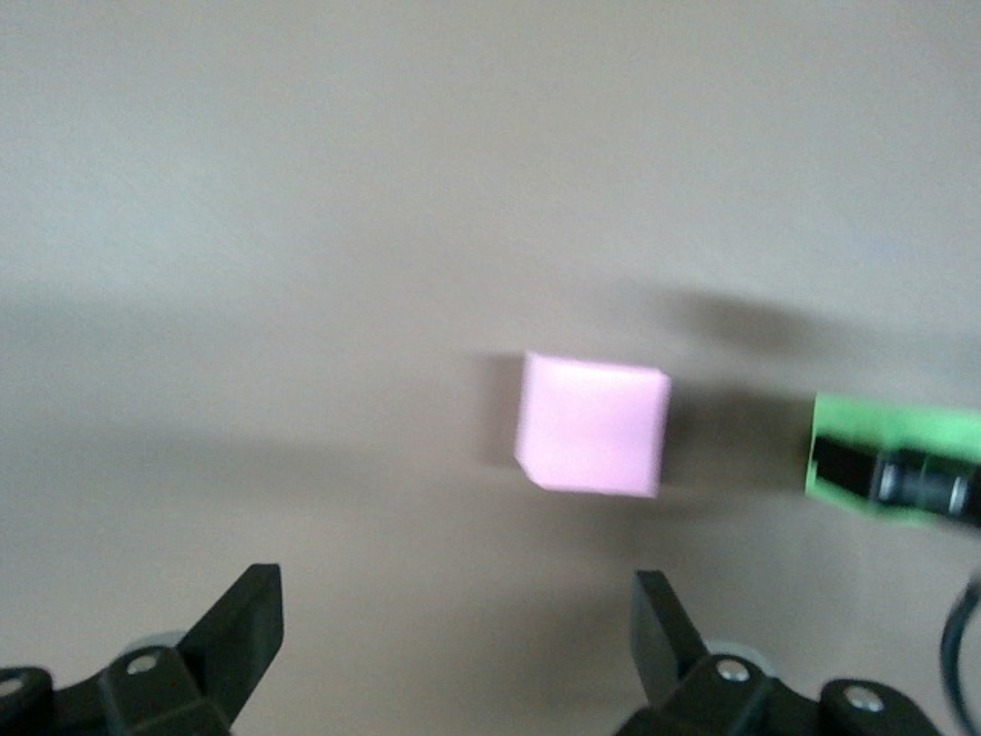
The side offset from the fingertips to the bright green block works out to 23.2 cm to the right.
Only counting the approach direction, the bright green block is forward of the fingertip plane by 12.7 cm.
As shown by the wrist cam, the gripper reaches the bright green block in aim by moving up.
